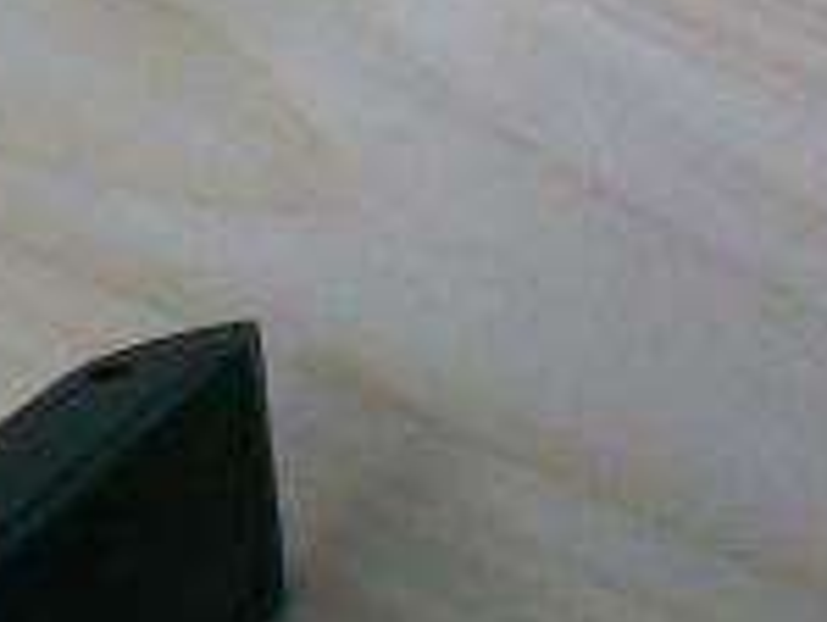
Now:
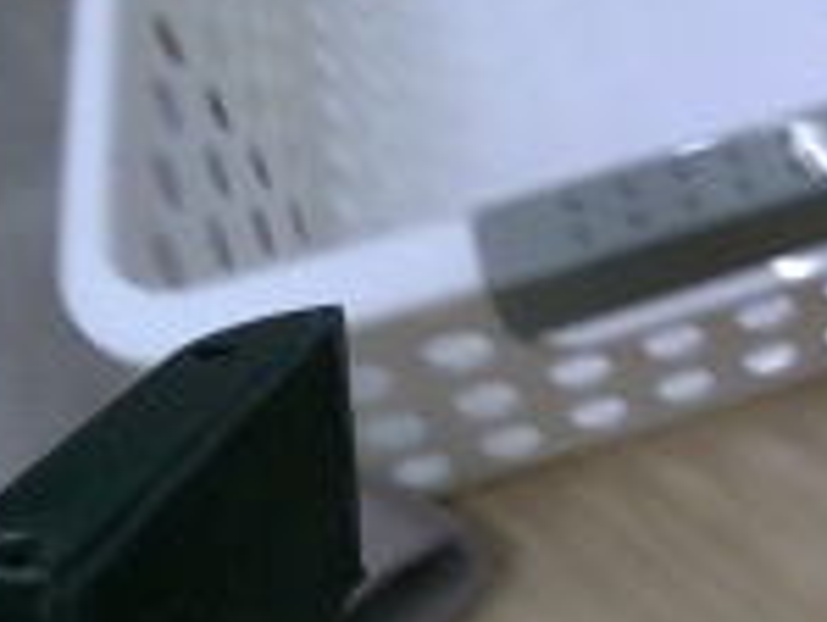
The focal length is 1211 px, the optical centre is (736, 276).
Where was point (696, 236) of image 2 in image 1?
out of view
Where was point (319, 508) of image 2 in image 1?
on the gripper
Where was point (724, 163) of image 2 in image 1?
out of view
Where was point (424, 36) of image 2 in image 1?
out of view
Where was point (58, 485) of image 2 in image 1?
on the gripper
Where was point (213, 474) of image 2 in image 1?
on the gripper
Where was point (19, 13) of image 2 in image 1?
out of view
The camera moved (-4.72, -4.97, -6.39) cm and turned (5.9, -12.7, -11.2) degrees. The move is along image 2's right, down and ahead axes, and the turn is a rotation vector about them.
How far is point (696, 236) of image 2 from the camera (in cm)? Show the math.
Match in image 1: out of view, so can't triangulate
Depth by eye ~ 13.4 cm
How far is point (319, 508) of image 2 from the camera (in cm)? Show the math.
Match in image 1: it moves with the camera, so can't triangulate
Depth by eye ~ 8.6 cm
